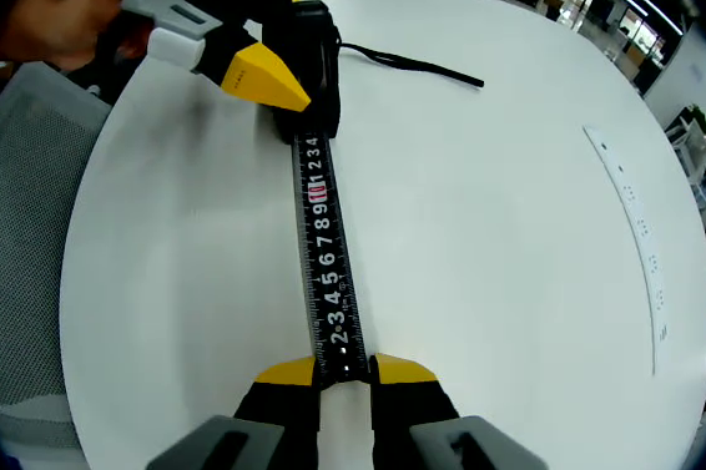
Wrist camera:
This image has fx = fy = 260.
width of the tape measure seen at (334, 322) in scene (cm): 2.2
the tape measure seen at (334, 322) camera distance (cm): 11.5
